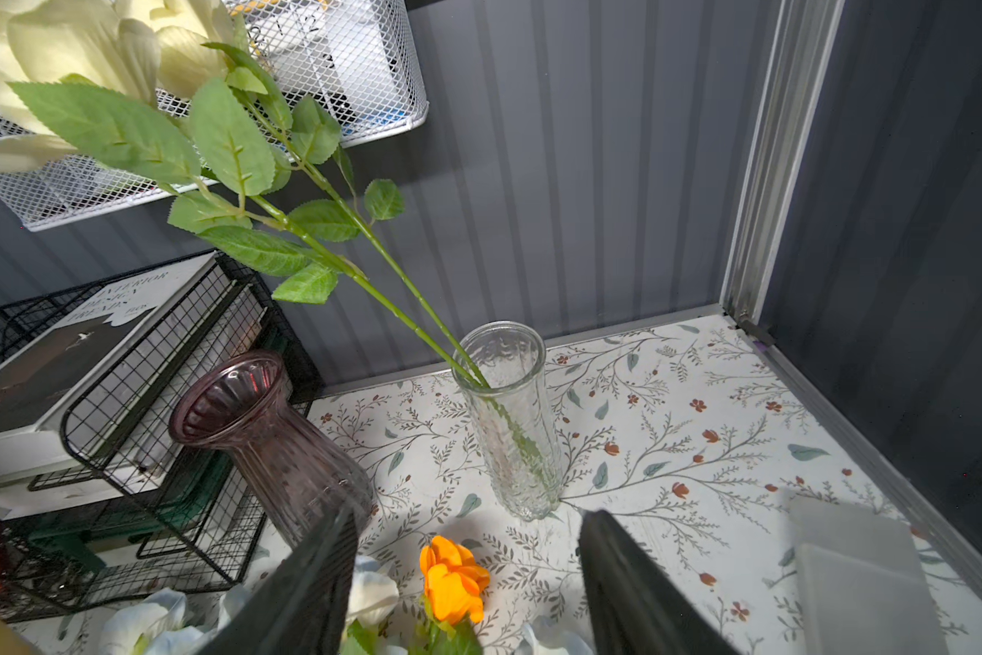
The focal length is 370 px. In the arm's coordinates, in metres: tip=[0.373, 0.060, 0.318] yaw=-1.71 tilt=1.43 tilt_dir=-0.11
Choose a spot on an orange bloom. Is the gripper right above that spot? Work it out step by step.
Orange bloom: pixel (452, 579)
Going straight down, the gripper lands: below the image
Offset right in the image ≈ -0.075 m
Offset up in the image ≈ 0.093 m
Image right, in the arm's axes = (cos(yaw), sin(yaw)) = (cos(-1.71), sin(-1.71)) = (-0.139, -0.990)
Image up, in the arm's axes = (-sin(yaw), cos(yaw)) = (0.990, -0.139)
Move = offset right * image right + offset up * image up = -0.075 * (-0.139, -0.990) + 0.093 * (0.990, -0.139) = (0.102, 0.061) m
Goal = tip + move = (0.373, 0.060) + (0.102, 0.061) = (0.475, 0.121) m
Distance to move = sqrt(0.102^2 + 0.061^2) = 0.119 m
Lined up (within 0.02 m)? 0.119 >= 0.02, so no
